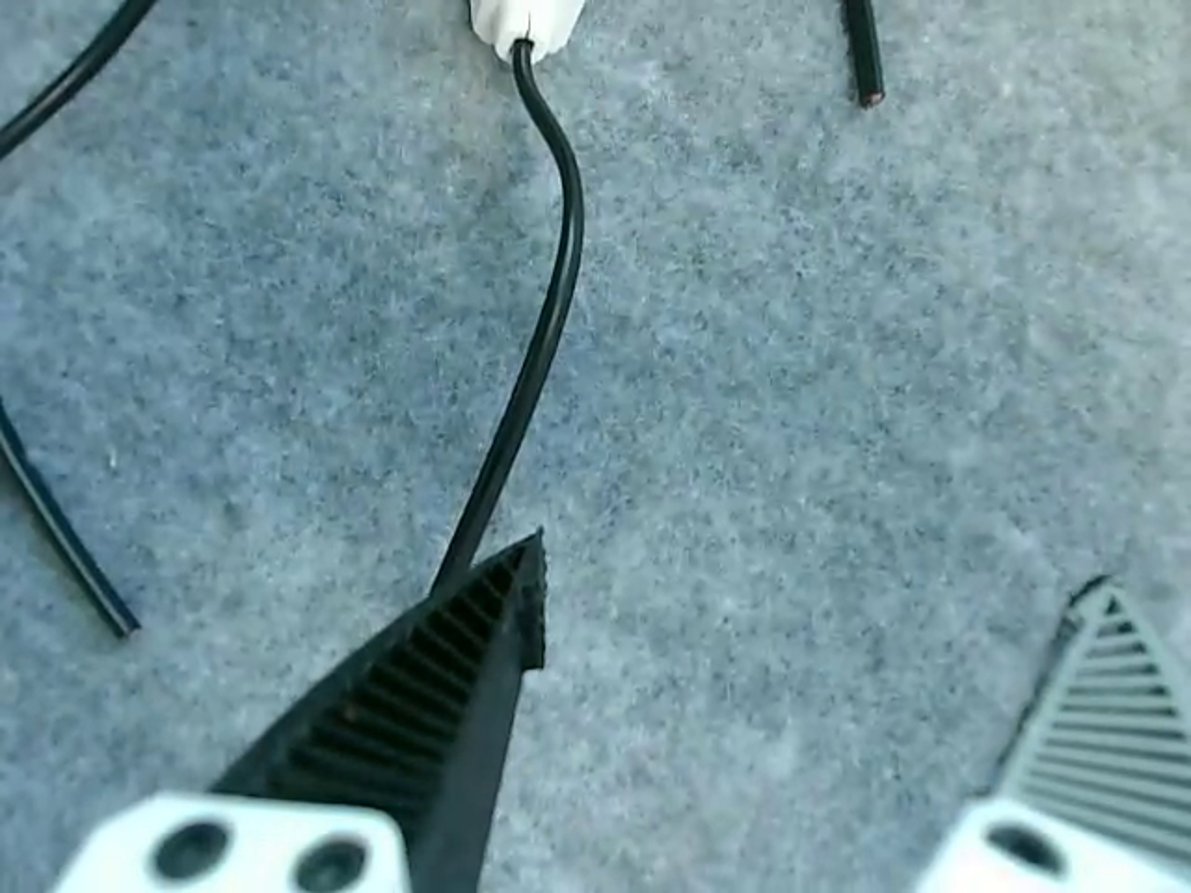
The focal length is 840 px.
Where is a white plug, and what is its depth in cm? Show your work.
Position in the image: (548, 38)
Opposite edges: (475, 30), (572, 30)
Apparent size = 572 − 475 = 97 px
Physical size ≈ 2.6 cm
Distance from the camera = focal length × physical size ÷ apparent size = 840 × 2.6 ÷ 97 = 22.5 cm
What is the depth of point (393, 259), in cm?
22.8
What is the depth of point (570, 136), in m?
0.24
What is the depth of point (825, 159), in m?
0.24
